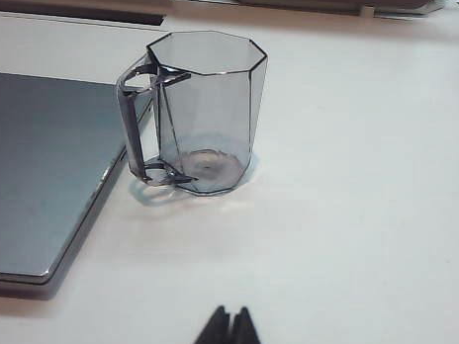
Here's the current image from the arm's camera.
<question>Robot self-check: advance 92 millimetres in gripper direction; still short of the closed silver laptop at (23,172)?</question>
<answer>yes</answer>
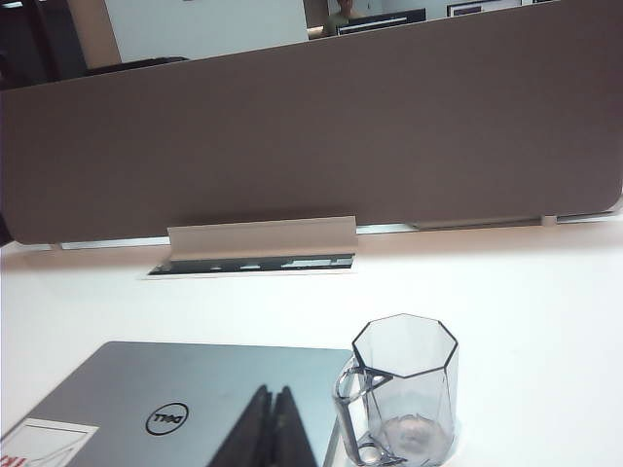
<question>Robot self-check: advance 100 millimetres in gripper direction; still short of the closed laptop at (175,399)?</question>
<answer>yes</answer>
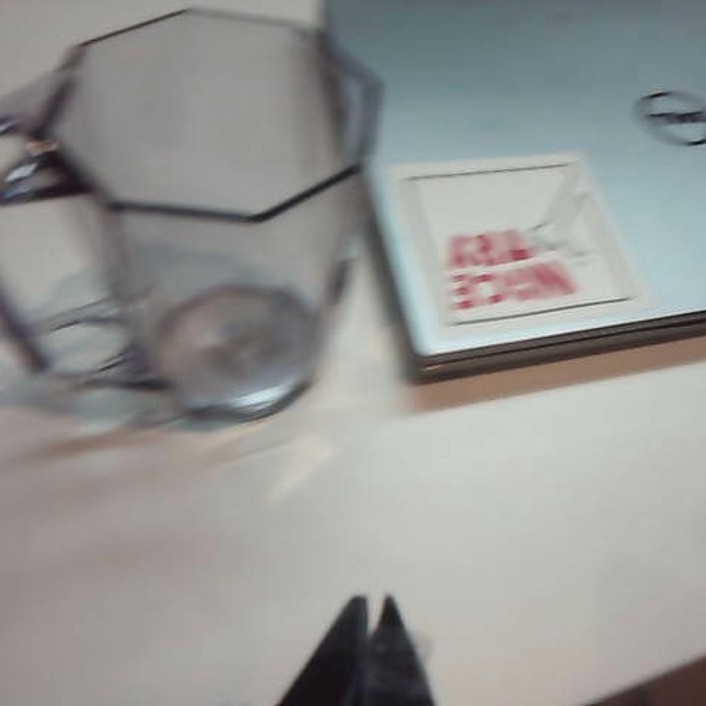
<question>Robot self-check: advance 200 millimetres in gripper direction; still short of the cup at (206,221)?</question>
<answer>no</answer>
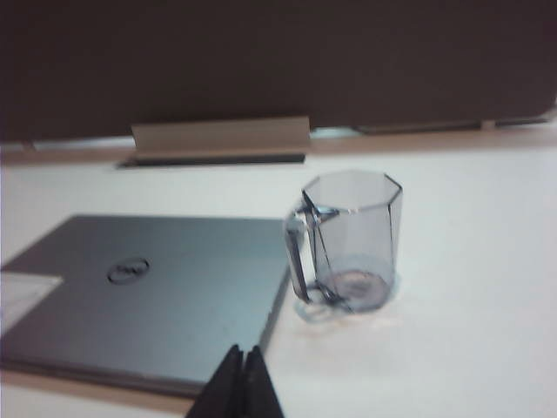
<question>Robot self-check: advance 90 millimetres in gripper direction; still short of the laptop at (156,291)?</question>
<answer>yes</answer>
